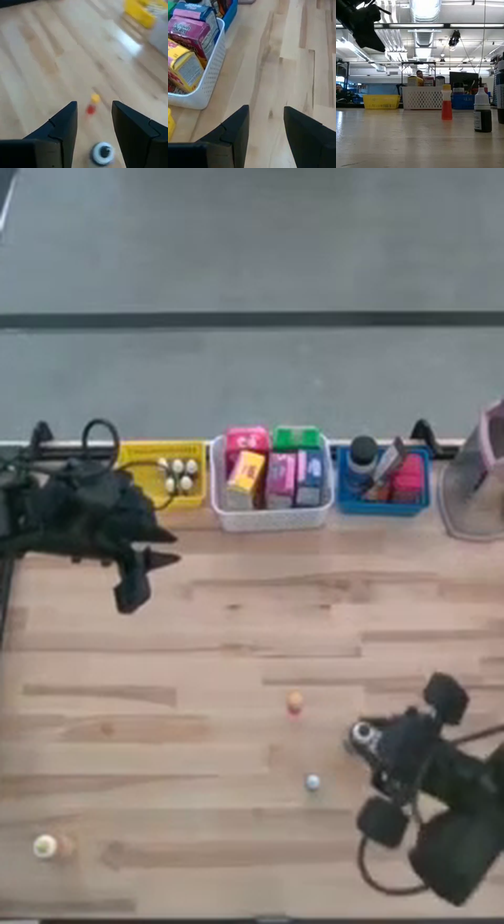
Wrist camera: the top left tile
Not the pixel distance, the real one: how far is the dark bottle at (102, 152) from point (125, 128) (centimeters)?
~19.7 centimeters.

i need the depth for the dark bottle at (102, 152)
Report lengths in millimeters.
~256 millimeters.

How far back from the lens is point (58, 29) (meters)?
~0.495 meters.

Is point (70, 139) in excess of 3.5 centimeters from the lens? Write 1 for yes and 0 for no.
1

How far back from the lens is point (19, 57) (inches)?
~16.4 inches.

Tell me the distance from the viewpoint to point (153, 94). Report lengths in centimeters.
~39.0 centimeters.

